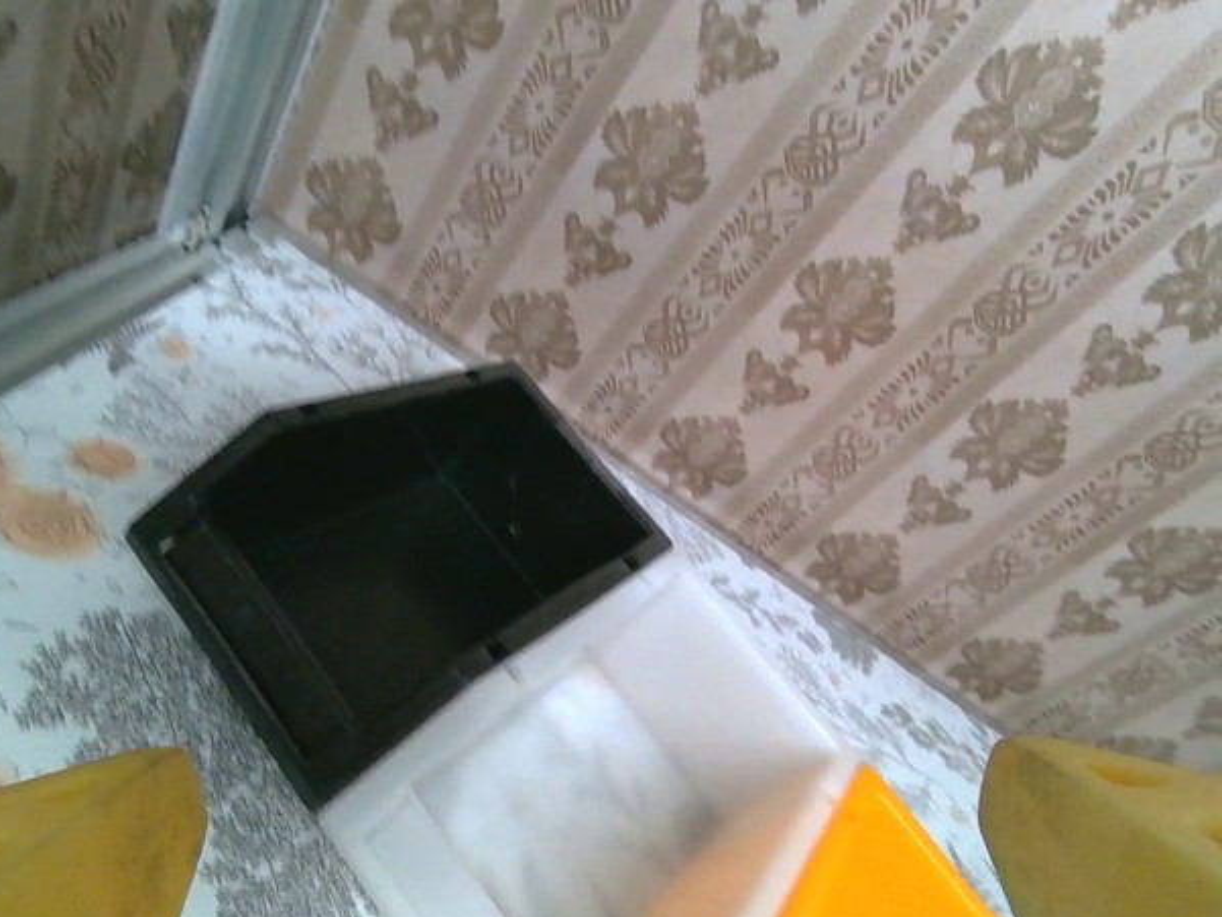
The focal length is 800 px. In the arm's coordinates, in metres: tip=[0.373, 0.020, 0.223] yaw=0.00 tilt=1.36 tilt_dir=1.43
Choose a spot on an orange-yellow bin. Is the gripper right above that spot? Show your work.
Orange-yellow bin: pixel (881, 905)
Where the gripper would land: below the picture
Offset right in the picture ≈ 0.245 m
Offset up in the picture ≈ 0.089 m
Picture right, in the arm's axes = (cos(yaw), sin(yaw)) = (cos(0.00), sin(0.00)) = (1.000, 0.000)
Picture up, in the arm's axes = (-sin(yaw), cos(yaw)) = (0.000, 1.000)
Move = offset right × picture right + offset up × picture up = 0.245 × (1.000, 0.000) + 0.089 × (0.000, 1.000) = (0.245, 0.089) m
New position = tip + move = (0.373, 0.020) + (0.245, 0.089) = (0.618, 0.109) m
Length of the move = √(0.245² + 0.089²) = 0.261 m
Lined up (within 0.02 m)? 0.261 ≥ 0.02, so no
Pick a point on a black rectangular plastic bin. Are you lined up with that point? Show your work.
Black rectangular plastic bin: pixel (379, 543)
Where the gripper would land: below the picture
Offset right in the picture ≈ 0.012 m
Offset up in the picture ≈ 0.219 m
Picture right, in the arm's axes = (cos(yaw), sin(yaw)) = (cos(0.00), sin(0.00)) = (1.000, 0.000)
Picture up, in the arm's axes = (-sin(yaw), cos(yaw)) = (0.000, 1.000)
Move = offset right × picture right + offset up × picture up = 0.012 × (1.000, 0.000) + 0.219 × (0.000, 1.000) = (0.012, 0.219) m
New position = tip + move = (0.373, 0.020) + (0.012, 0.219) = (0.385, 0.239) m
Length of the move = √(0.012² + 0.219²) = 0.219 m
Lined up (within 0.02 m)? 0.219 ≥ 0.02, so no
